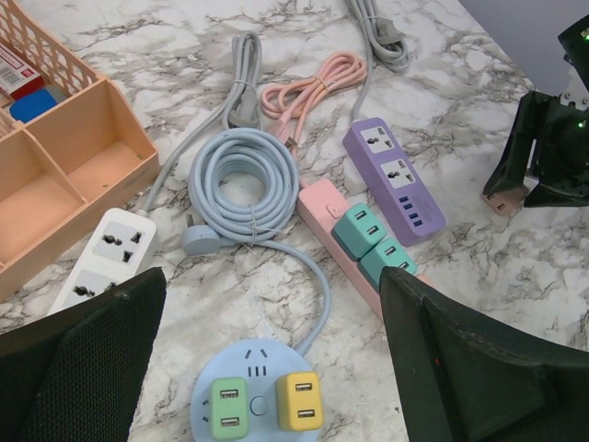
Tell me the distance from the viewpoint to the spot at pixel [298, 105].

The spot at pixel [298, 105] sits about 49.8 cm away.

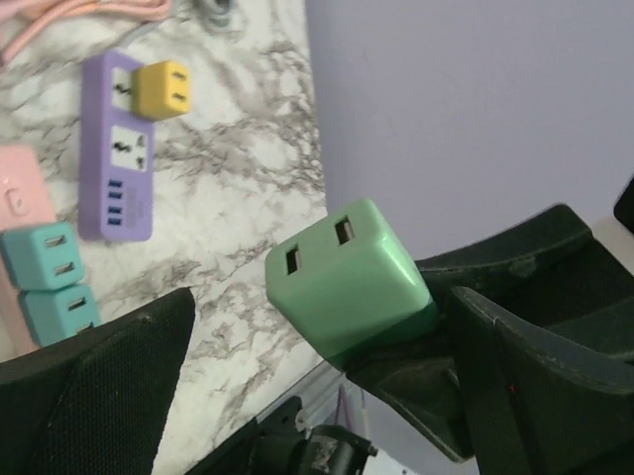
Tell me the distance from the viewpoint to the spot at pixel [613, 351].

The spot at pixel [613, 351] sits about 14.3 cm away.

